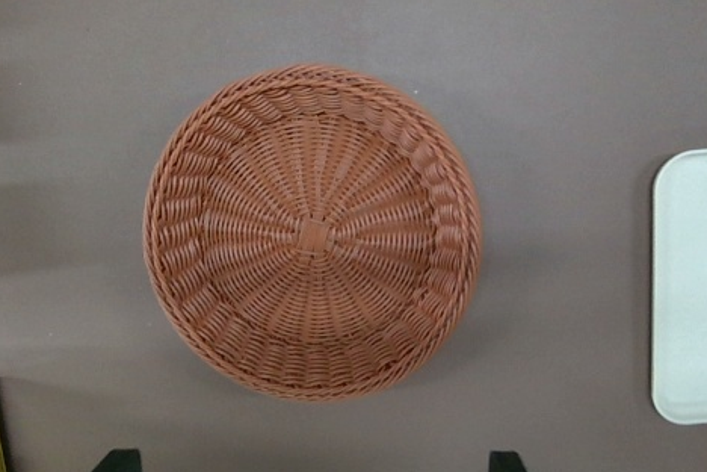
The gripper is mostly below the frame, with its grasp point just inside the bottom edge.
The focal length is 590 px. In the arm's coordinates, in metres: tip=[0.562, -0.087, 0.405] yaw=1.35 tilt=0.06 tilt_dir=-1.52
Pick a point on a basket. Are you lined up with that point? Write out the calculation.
Basket: at (311, 235)
Going straight down, the gripper lands at: (370, 252)
Error right in the picture ≈ -0.054 m
Error up in the picture ≈ 0.016 m
Picture right, in the arm's axes = (cos(yaw), sin(yaw)) = (cos(1.35), sin(1.35)) = (0.219, 0.976)
Picture up, in the arm's axes = (-sin(yaw), cos(yaw)) = (-0.976, 0.219)
Move = error right × picture right + error up × picture up = -0.054 × (0.219, 0.976) + 0.016 × (-0.976, 0.219) = (-0.027, -0.049) m
New position = tip + move = (0.562, -0.087) + (-0.027, -0.049) = (0.535, -0.136) m
Length of the move = √((-0.027)² + (-0.049)²) = 0.056 m
Lined up (within 0.02 m)? 0.056 ≥ 0.02, so no
